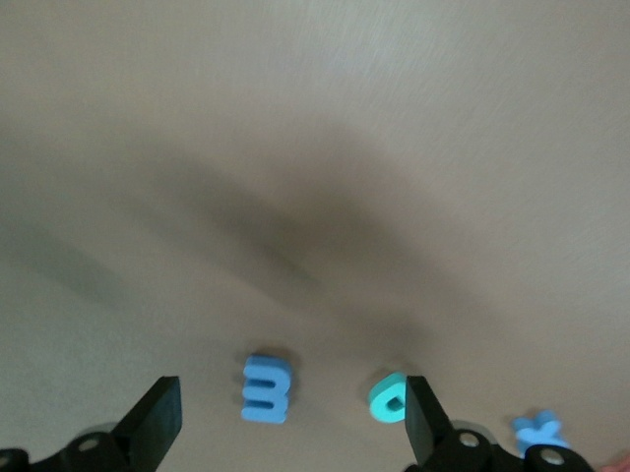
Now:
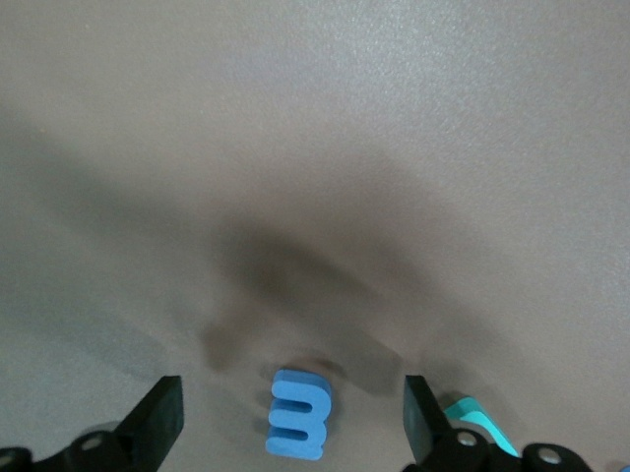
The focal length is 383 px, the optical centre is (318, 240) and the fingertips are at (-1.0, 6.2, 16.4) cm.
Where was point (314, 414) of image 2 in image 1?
[277, 389]
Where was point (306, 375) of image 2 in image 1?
[271, 359]
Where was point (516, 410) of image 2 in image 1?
[432, 380]
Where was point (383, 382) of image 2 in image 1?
[330, 363]
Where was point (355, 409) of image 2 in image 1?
[310, 384]
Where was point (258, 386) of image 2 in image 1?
[233, 369]
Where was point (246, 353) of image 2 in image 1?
[223, 344]
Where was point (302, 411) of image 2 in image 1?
[268, 387]
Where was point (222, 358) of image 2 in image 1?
[203, 348]
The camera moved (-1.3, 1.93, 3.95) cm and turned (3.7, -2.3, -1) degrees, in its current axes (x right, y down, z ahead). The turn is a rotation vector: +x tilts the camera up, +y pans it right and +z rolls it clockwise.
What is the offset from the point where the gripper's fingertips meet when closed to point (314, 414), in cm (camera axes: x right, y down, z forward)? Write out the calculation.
Same point in image 1: (277, 389)
Lens distortion: small
Corrected for the turn = (277, 389) rotated by (-3.7, 2.3, 1) degrees = (289, 417)
Parallax in x = 289 - 314 = -25 px
Pixels from centre = 289 - 318 = -29 px
Depth = (focal length * move right - pixels from centre * move ahead) / parallax = (383 * (-1.3) - (-29) * 3.95) / (-25) = (-497.9 - (-114.55)) / (-25) = -383.35 / (-25) = 15.3 cm
Right of the camera = (x - centre x) * depth / focal length = (314 - 318) * 15.3 / 383 = -0.2 cm
Down from the camera = (y - centre y) * depth / focal length = (414 - 240) * 15.3 / 383 = 7.0 cm
Offset = (right, down, depth) - fingertips = (-0.2, 7.0, 15.3) - (-1.0, 6.2, 16.4) = (0.8, 0.8, -1.1) cm
If I closed now, would that point be between the fingertips? yes
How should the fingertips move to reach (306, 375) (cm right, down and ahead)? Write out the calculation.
Same point in image 1: (271, 359)
Lens distortion: small
Corrected for the turn = (271, 359) rotated by (-3.7, 2.3, 1) degrees = (283, 385)
Parallax in x = 283 - 306 = -23 px
Pixels from centre = 283 - 318 = -35 px
Depth = (focal length * move right - pixels from centre * move ahead) / parallax = (383 * (-1.3) - (-35) * 3.95) / (-23) = (-497.9 - (-138.25)) / (-23) = -359.65 / (-23) = 15.6 cm
Right of the camera = (x - centre x) * depth / focal length = (306 - 318) * 15.6 / 383 = -0.5 cm
Down from the camera = (y - centre y) * depth / focal length = (375 - 240) * 15.6 / 383 = 5.5 cm
Offset = (right, down, depth) - fingertips = (-0.5, 5.5, 15.6) - (-1.0, 6.2, 16.4) = (0.5, -0.7, -0.8) cm
If I closed now, would that point be between the fingertips? yes
